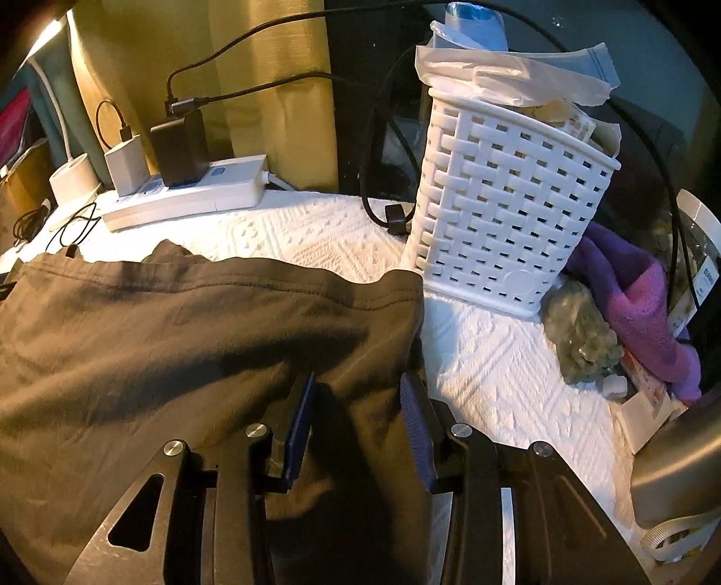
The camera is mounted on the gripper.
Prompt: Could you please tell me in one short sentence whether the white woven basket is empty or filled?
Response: The basket is filled to the top with items.

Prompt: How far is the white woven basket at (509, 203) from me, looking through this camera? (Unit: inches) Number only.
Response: 4.3

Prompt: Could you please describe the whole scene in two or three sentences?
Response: A dark brown piece of fabric is spread over a white textured surface, with the two jaws of a gripper reaching in from the bottom of the view. Behind it are a white power strip with chargers plugged in and a white woven basket holding various items. On the right there are a purple cloth, a lumpy greyish-green object and a metallic cylindrical object.

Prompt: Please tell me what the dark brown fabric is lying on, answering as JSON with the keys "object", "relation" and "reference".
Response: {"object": "dark brown fabric", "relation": "on", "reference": "white textured surface"}

